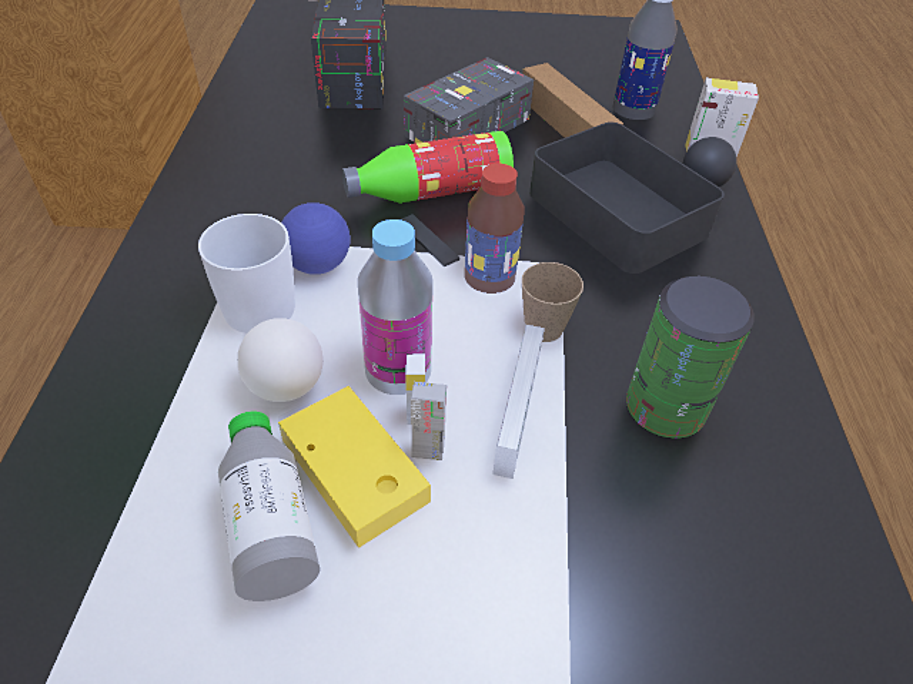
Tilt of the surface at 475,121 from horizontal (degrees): 90
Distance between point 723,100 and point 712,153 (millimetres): 72
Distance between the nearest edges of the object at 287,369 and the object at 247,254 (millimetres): 31
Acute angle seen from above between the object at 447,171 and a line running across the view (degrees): 18
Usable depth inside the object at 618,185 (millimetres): 49
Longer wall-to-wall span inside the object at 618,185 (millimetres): 164
